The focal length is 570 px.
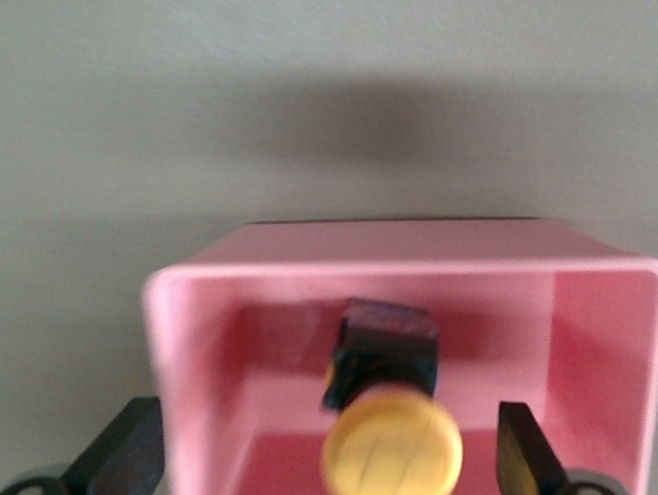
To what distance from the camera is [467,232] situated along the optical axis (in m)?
0.201

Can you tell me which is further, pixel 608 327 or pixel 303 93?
pixel 303 93

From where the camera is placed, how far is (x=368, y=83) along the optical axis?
209 mm

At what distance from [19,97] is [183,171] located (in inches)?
2.57

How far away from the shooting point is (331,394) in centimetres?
19.1

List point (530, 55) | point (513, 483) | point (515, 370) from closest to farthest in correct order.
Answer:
point (513, 483)
point (530, 55)
point (515, 370)

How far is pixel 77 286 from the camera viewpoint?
239 mm

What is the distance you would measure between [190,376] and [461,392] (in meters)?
0.123

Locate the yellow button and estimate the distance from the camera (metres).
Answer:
(392, 454), 0.160 metres

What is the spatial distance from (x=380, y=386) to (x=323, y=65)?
116mm

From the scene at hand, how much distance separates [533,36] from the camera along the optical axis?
0.201 m

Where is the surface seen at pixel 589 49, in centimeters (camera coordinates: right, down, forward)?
(9.7, -7.4, 20.1)

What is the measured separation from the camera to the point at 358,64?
0.207m

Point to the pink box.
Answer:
(407, 273)

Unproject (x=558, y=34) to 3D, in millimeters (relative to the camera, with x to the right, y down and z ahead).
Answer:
(85, -79, 200)

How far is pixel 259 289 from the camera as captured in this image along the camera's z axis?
0.774 feet

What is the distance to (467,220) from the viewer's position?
22.4cm

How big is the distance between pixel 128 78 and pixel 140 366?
118mm

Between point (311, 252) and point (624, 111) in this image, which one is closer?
point (311, 252)
